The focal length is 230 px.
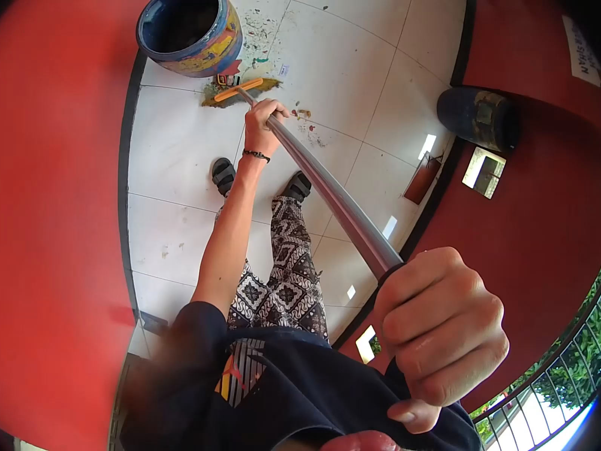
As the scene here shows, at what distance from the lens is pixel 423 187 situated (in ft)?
4.48

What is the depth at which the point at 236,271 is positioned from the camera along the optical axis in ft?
1.26

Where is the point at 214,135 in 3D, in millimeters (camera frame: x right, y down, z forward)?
(-403, -431, 985)

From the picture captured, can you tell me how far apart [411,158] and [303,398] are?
139.9 cm

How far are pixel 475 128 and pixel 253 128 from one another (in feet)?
3.63

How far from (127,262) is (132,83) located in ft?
3.61

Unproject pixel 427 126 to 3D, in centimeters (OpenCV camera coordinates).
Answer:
(79.4, -60.7, 117.5)

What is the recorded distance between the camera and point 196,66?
0.52 meters

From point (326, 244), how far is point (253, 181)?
106.2 cm

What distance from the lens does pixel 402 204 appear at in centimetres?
139.7

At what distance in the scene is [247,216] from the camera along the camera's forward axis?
40.1 cm

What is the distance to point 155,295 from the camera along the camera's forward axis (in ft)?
4.67

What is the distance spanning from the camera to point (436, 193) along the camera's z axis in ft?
4.45

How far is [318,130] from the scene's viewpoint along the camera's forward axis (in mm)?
1085

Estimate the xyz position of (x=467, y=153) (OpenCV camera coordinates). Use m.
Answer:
(1.069, -0.453, 1.122)

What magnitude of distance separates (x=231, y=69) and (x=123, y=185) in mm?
844

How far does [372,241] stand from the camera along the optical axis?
148 millimetres

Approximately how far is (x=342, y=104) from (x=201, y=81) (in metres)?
0.69
